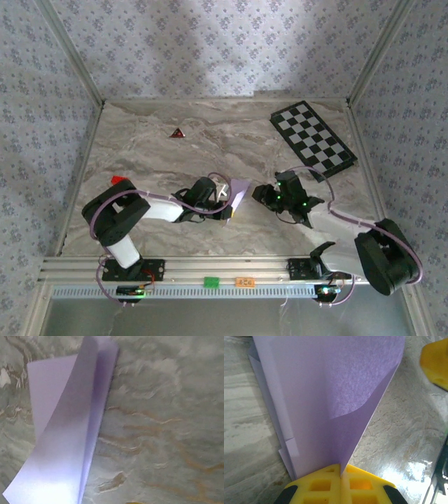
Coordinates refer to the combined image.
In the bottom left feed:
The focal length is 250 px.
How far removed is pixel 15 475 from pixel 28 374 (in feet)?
0.32

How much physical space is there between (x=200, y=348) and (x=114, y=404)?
0.177 feet

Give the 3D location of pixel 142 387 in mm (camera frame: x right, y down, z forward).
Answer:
(16, -17, 130)

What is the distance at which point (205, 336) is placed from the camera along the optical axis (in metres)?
0.11

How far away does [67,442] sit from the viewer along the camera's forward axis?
14.4cm

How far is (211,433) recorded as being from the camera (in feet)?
0.36

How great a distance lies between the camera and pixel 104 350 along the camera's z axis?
14.5cm

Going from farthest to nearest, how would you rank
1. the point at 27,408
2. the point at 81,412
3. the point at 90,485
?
1. the point at 27,408
2. the point at 90,485
3. the point at 81,412

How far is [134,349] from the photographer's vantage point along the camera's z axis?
0.13 m

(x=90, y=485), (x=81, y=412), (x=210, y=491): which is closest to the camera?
(x=210, y=491)

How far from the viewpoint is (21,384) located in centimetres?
20.7

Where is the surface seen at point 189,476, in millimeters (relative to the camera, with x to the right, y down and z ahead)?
(36, 27, 118)

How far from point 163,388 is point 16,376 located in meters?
0.14

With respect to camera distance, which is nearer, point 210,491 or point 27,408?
point 210,491

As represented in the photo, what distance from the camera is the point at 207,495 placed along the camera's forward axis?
11.4 centimetres

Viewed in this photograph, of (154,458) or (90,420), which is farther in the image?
(90,420)

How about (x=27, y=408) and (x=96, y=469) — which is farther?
(x=27, y=408)

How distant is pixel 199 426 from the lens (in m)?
0.11

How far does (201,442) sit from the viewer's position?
11.3 centimetres

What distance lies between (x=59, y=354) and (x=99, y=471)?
84 mm

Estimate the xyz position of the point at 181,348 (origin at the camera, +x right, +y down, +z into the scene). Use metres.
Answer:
(0.031, -0.033, 0.116)

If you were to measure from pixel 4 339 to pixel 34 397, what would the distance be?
7.1 cm

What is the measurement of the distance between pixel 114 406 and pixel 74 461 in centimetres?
4.2
